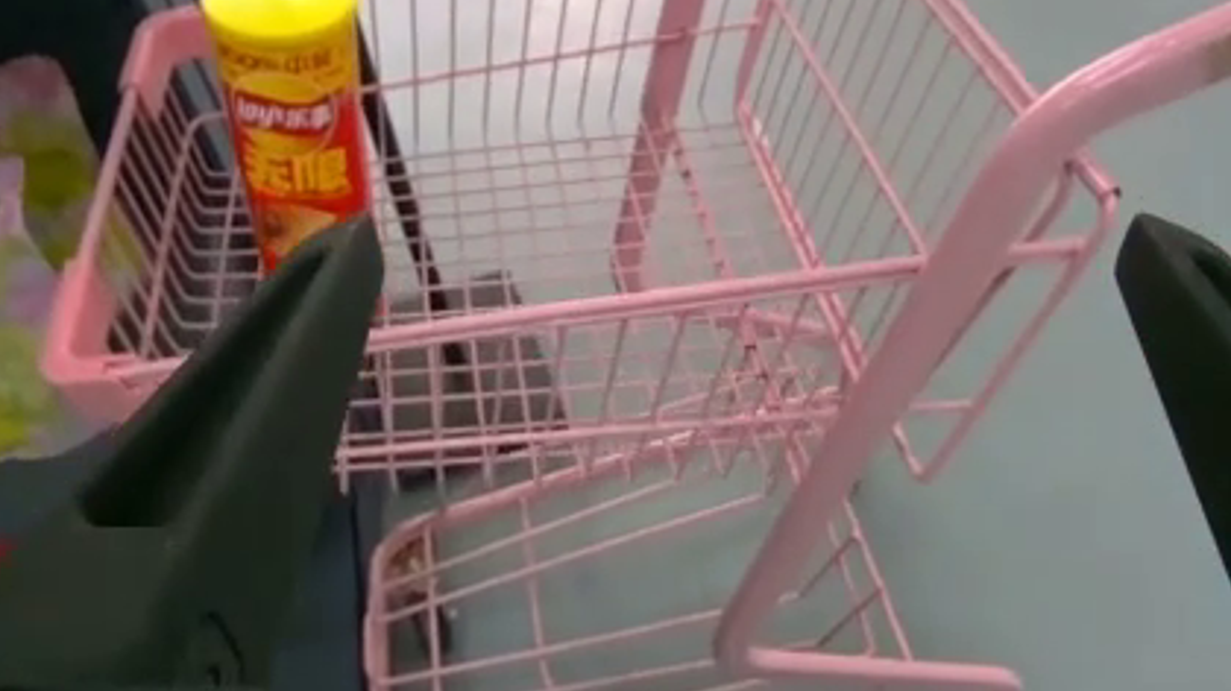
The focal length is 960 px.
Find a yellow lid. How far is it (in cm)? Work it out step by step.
Position in the image: (274, 1)
Opposite edges: (200, 2), (356, 2)
Size in the image = 356 − 200 = 156 px
True size ≈ 6.7 cm
Depth = focal length × true size / size in the image = 960 × 6.7 / 156 = 41.2 cm
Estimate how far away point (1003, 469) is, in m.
1.166
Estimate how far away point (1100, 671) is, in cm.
100.7
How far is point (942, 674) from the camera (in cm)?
76.5
